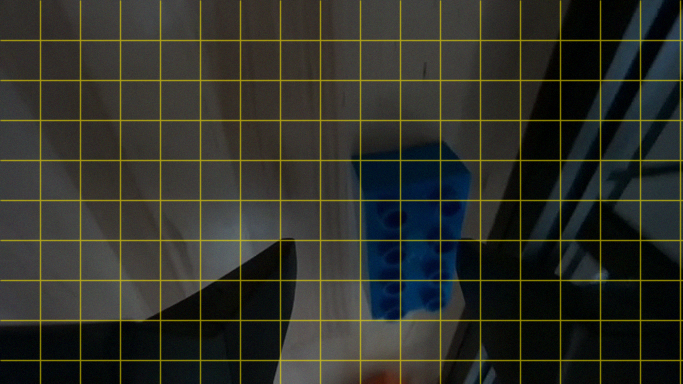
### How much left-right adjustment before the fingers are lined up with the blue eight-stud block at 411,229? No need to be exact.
right 9 mm

